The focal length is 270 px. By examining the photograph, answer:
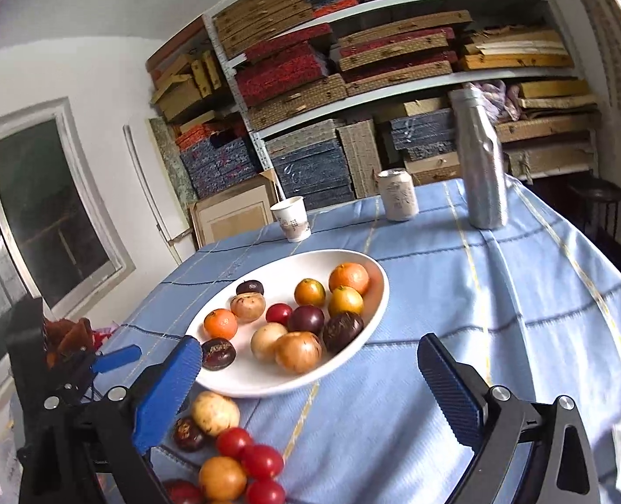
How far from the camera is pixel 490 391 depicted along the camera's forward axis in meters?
0.062

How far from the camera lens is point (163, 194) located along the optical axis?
1531 millimetres

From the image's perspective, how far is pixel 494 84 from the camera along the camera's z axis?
2.952 feet

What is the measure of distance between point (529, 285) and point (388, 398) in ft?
0.639

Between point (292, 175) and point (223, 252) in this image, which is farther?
point (292, 175)

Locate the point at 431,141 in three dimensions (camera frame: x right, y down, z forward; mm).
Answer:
(581, -538, 1140)

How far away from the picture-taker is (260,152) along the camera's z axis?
4.703ft

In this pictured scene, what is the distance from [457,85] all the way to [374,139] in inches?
21.38

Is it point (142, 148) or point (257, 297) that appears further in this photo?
point (142, 148)

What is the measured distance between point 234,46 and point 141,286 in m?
1.442

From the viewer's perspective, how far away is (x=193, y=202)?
1749 millimetres

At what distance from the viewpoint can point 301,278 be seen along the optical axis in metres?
0.404

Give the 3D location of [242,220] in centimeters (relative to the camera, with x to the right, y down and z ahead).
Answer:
(-39.3, -18.6, 153.0)

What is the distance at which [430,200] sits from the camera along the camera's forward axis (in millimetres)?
520

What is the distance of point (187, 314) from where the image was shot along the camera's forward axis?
1.478 ft

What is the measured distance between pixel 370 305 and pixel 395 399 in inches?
4.19

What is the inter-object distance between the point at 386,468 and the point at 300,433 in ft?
0.261

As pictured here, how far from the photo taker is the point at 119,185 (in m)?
1.258

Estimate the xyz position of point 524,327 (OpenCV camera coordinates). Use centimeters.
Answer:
(18.5, 6.3, 17.3)

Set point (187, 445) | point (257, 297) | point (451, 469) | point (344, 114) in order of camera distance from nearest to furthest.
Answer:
point (451, 469), point (187, 445), point (257, 297), point (344, 114)

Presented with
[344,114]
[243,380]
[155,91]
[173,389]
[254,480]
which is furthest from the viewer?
[155,91]

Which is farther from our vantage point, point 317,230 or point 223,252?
point 223,252

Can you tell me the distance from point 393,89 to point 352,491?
4.506ft
